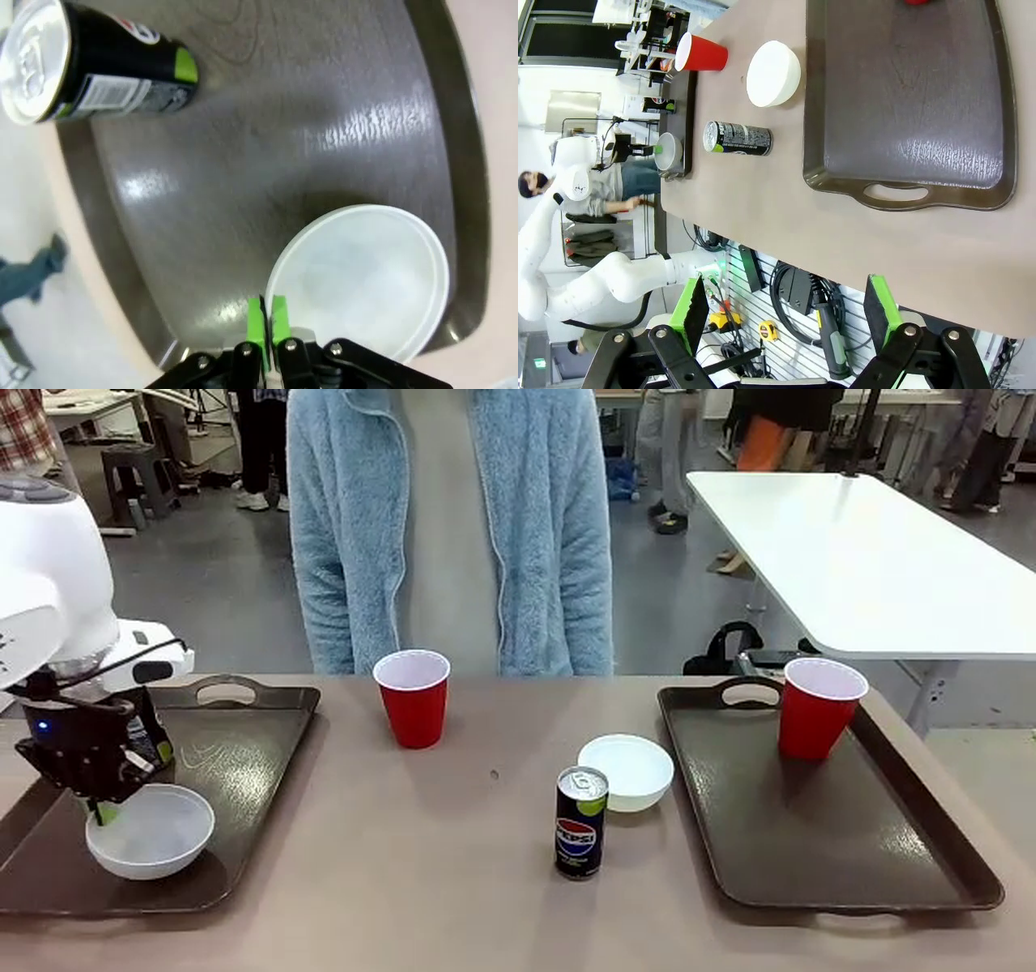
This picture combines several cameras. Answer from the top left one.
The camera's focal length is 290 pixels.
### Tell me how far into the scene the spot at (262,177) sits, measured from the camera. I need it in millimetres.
184 millimetres

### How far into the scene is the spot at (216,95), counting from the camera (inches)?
6.8 inches

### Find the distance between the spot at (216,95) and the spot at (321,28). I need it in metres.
0.077 metres

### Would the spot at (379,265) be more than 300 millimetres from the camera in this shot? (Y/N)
N

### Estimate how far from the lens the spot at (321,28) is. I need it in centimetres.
15.3 centimetres

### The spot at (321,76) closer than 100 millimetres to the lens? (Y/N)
N

